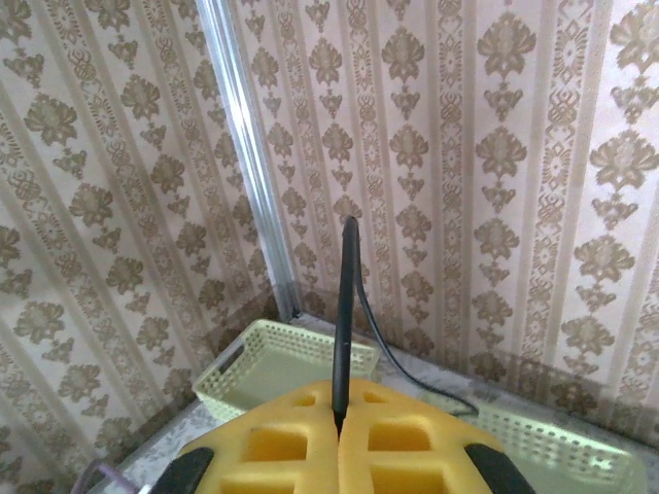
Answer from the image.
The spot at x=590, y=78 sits 44.8 cm from the camera.
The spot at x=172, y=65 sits 69.0 cm from the camera.
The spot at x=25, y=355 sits 60.5 cm from the camera.
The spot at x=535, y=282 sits 60.7 cm from the camera.
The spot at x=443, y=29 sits 51.8 cm from the camera.
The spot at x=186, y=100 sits 72.5 cm from the camera.
